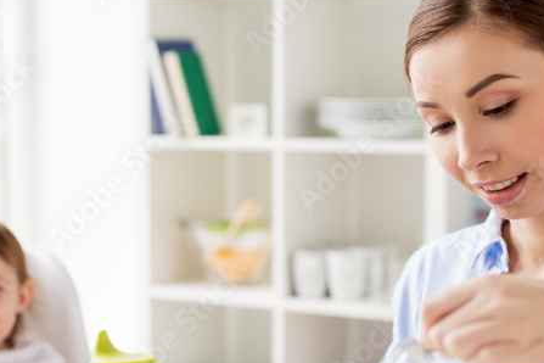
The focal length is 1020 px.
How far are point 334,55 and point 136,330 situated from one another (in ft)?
2.94

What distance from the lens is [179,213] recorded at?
272 centimetres

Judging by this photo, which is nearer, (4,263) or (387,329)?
(4,263)

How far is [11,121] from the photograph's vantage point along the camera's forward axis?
2968 mm

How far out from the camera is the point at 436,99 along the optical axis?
3.91 feet

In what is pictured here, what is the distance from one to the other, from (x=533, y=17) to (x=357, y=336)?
1.68 metres

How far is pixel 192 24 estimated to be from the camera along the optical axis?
2715mm

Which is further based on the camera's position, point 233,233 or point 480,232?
point 233,233

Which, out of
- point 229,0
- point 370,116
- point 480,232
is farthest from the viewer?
point 229,0

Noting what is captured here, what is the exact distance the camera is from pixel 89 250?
295cm

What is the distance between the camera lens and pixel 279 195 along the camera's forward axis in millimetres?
2446

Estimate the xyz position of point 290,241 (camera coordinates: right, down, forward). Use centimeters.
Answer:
(4, 15, 247)

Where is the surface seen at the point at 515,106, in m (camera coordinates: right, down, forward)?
(0.28, -0.09, 1.17)

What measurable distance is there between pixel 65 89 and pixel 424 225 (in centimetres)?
111

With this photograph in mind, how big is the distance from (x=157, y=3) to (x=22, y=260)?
2.98ft

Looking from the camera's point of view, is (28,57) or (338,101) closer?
(338,101)

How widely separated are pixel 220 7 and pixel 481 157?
1.77 m

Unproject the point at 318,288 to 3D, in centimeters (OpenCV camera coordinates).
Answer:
(11, 26, 245)

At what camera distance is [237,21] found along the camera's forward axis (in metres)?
2.84

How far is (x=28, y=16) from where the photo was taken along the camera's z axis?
9.79 ft

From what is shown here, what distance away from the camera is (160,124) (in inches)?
103

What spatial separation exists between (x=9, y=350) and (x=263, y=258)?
2.96 feet

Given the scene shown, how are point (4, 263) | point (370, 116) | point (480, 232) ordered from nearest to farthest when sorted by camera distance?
point (480, 232)
point (4, 263)
point (370, 116)
